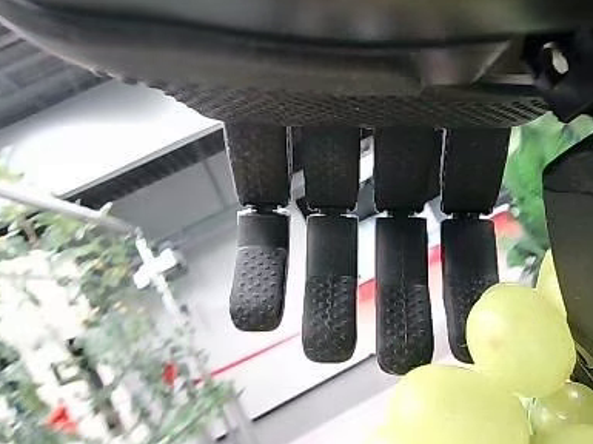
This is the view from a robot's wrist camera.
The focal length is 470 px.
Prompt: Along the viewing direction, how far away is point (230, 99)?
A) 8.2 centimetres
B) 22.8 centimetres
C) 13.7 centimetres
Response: A)

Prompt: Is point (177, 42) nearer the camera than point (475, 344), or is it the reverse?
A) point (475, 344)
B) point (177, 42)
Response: B)

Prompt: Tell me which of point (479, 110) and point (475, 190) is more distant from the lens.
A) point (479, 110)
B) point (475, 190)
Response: B)

